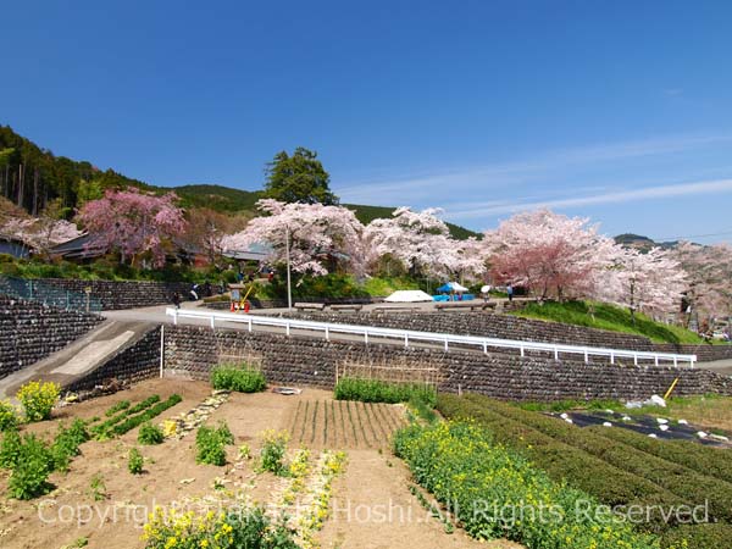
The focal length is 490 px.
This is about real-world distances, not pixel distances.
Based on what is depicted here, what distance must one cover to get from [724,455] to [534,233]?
955 inches

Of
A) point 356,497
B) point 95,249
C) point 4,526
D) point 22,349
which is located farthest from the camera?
point 95,249

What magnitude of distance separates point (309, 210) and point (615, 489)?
26.8m

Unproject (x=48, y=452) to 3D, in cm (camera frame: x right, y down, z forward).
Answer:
(-498, 278, 762)

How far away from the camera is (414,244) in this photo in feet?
133

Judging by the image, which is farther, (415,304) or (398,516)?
(415,304)

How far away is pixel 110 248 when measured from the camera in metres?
29.1

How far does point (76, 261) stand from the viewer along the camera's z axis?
3070cm

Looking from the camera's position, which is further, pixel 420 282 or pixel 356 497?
pixel 420 282

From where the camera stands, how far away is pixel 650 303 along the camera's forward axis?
36.7 meters

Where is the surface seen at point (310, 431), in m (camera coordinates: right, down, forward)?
(-1.29, 3.64, 11.28)

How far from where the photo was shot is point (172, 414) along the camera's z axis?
12.4 metres

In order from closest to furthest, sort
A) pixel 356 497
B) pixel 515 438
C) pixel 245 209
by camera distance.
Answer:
pixel 356 497, pixel 515 438, pixel 245 209

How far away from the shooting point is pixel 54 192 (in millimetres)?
53656

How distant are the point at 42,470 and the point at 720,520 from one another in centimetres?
916

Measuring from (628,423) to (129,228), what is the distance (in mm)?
27078

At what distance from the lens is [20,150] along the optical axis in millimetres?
51719

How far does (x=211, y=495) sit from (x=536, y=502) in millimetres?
4437

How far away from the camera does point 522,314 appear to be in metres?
27.4

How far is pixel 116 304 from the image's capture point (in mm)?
23438

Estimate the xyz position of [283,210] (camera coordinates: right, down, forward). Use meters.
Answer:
(-5.70, -4.43, 33.62)

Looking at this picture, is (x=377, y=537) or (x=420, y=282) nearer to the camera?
(x=377, y=537)

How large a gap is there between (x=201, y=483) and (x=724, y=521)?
729cm
